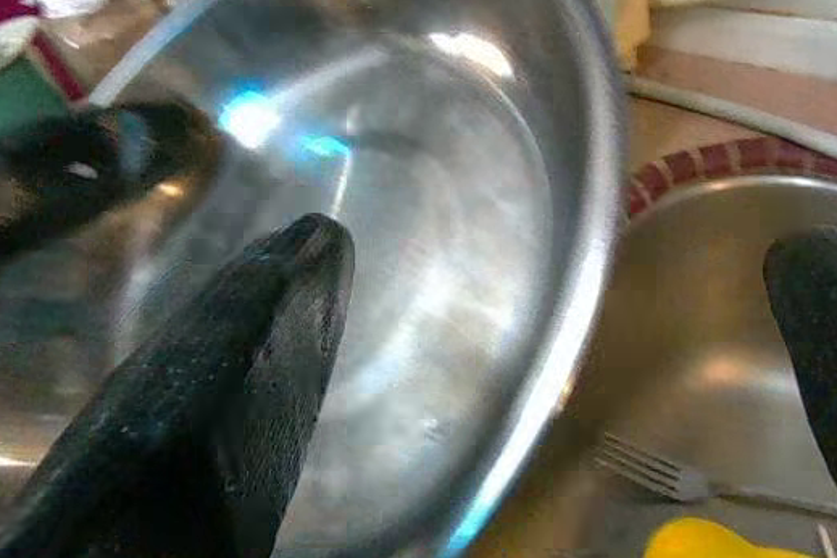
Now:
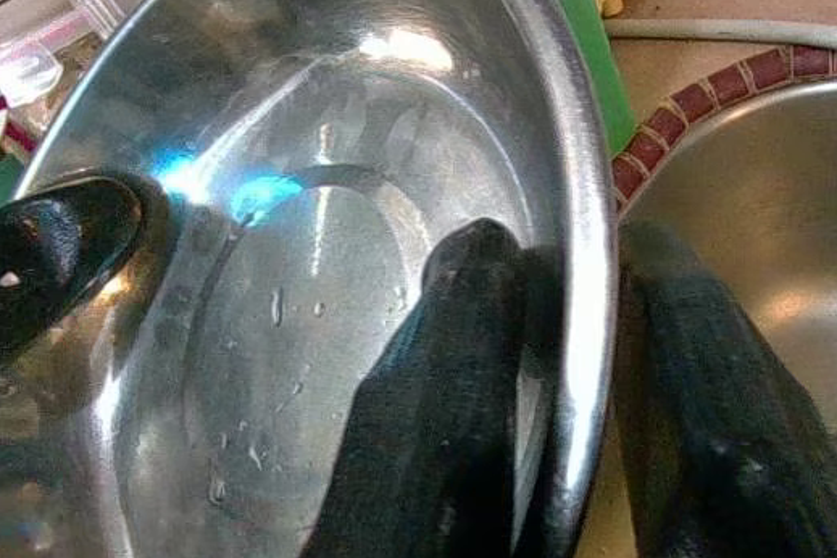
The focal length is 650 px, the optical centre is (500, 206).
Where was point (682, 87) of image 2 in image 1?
[674, 151]
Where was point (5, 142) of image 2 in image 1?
[30, 49]
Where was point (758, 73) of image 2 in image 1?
[744, 155]
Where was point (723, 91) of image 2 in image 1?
[710, 163]
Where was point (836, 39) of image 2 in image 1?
[817, 142]
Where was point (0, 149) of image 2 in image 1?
[23, 54]
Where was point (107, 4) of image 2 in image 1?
out of view
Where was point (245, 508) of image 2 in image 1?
hidden
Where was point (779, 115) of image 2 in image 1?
[754, 196]
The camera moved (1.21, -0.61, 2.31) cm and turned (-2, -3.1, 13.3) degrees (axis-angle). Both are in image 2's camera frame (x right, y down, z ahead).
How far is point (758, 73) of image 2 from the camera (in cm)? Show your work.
Match in image 1: (744, 155)
Lens distortion: small
Without the rotation = (744, 155) rotated by (2, 3.1, -13.3) degrees = (764, 70)
Parallax in x = 764 - 758 = 6 px, too small to triangulate
Depth by eye ~ 30.9 cm
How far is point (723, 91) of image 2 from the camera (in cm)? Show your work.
Match in image 1: (710, 163)
Lens distortion: small
Without the rotation = (710, 163) rotated by (2, 3.1, -13.3) degrees = (732, 87)
Parallax in x = 732 - 723 = 9 px, too small to triangulate
Depth by eye ~ 31.1 cm
